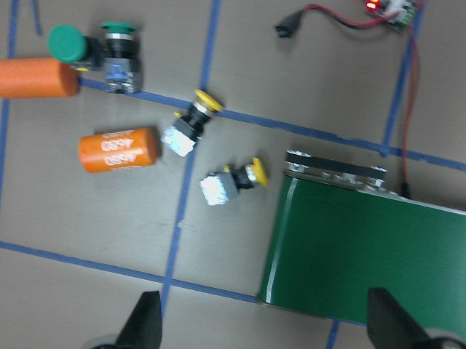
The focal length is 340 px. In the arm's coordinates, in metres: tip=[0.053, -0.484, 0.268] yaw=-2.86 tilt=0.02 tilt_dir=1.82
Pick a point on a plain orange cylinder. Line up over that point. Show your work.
Plain orange cylinder: pixel (28, 78)
Where the gripper would land: (246, 190)
Offset right in the picture ≈ -0.246 m
Offset up in the picture ≈ 0.141 m
Picture right, in the arm's axes = (cos(yaw), sin(yaw)) = (cos(-2.86), sin(-2.86)) = (-0.961, -0.278)
Picture up, in the arm's axes = (-sin(yaw), cos(yaw)) = (0.278, -0.961)
Move = offset right × picture right + offset up × picture up = -0.246 × (-0.961, -0.278) + 0.141 × (0.278, -0.961) = (0.276, -0.067) m
New position = tip + move = (0.053, -0.484) + (0.276, -0.067) = (0.329, -0.551) m
Distance to move = √(0.276² + (-0.067)²) = 0.284 m
Lined up before the move (within 0.02 m)? 0.284 ≥ 0.02, so no
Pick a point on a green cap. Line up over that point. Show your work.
Green cap: pixel (67, 43)
Where the gripper would land: (246, 190)
Offset right in the picture ≈ -0.182 m
Offset up in the picture ≈ 0.169 m
Picture right, in the arm's axes = (cos(yaw), sin(yaw)) = (cos(-2.86), sin(-2.86)) = (-0.961, -0.278)
Picture up, in the arm's axes = (-sin(yaw), cos(yaw)) = (0.278, -0.961)
Move = offset right × picture right + offset up × picture up = -0.182 × (-0.961, -0.278) + 0.169 × (0.278, -0.961) = (0.222, -0.112) m
New position = tip + move = (0.053, -0.484) + (0.222, -0.112) = (0.275, -0.596) m
Distance to move = √(0.222² + (-0.112)²) = 0.249 m
Lined up before the move (within 0.02 m)? 0.249 ≥ 0.02, so no
